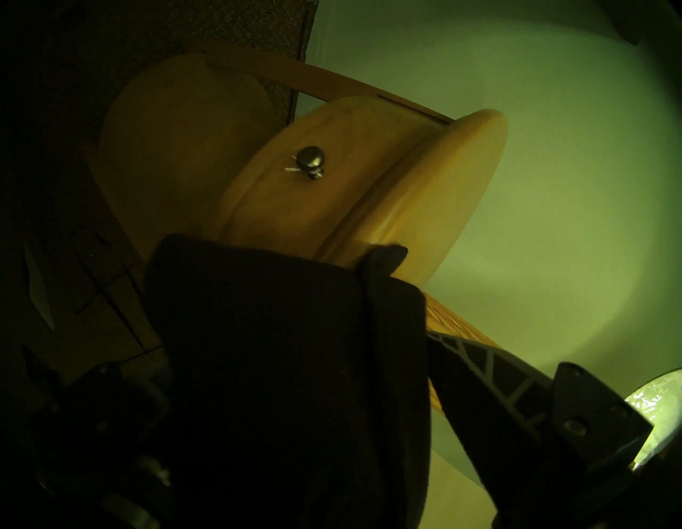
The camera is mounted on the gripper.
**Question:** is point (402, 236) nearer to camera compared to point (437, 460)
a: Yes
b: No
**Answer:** a

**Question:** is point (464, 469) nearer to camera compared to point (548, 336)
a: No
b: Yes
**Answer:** a

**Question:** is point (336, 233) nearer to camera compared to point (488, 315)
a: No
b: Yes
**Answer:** b

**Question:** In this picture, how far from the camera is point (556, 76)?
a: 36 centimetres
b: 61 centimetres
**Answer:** a

